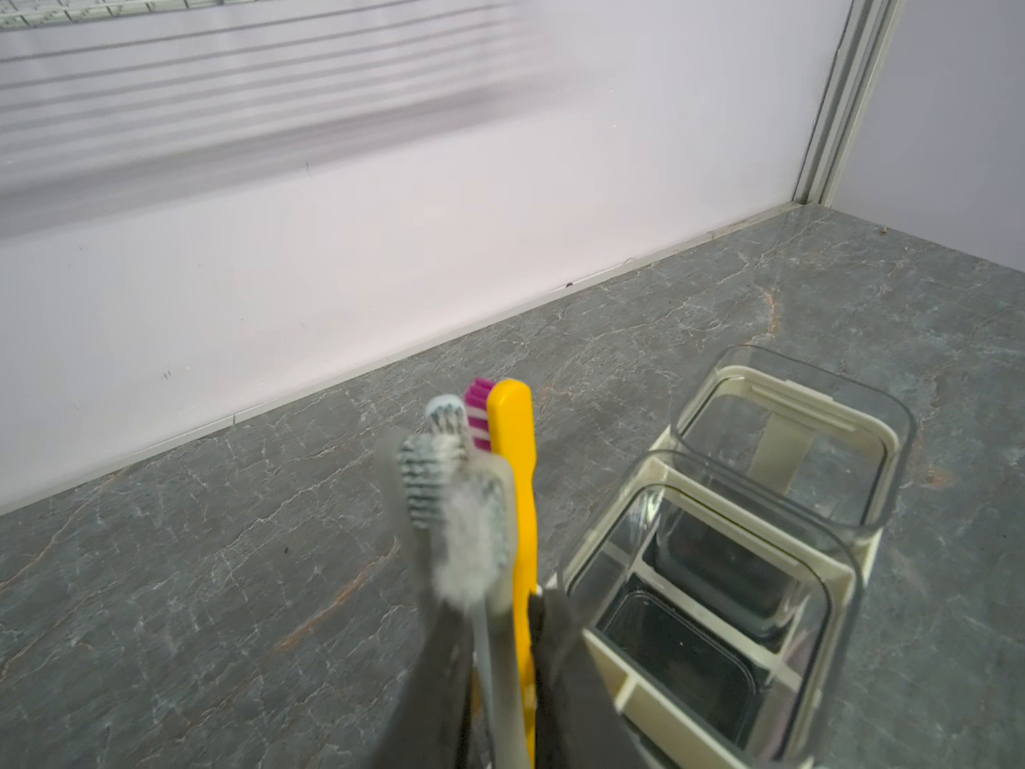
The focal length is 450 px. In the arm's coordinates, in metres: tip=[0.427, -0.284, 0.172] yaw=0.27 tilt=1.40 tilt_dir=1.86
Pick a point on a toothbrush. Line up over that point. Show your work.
Toothbrush: pixel (498, 404)
Spot straight below the gripper: (493, 618)
Error right in the image ≈ 0.004 m
Error up in the image ≈ 0.032 m
Image right, in the arm's axes = (cos(yaw), sin(yaw)) = (cos(0.27), sin(0.27)) = (0.964, 0.267)
Image up, in the arm's axes = (-sin(yaw), cos(yaw)) = (-0.267, 0.964)
Move = error right × image right + error up × image up = 0.004 × (0.964, 0.267) + 0.032 × (-0.267, 0.964) = (-0.005, 0.032) m
Goal = tip + move = (0.427, -0.284) + (-0.005, 0.032) = (0.422, -0.252) m
Length of the move = √((-0.005)² + 0.032²) = 0.032 m
Lined up already (within 0.02 m)? 0.032 ≥ 0.02, so no
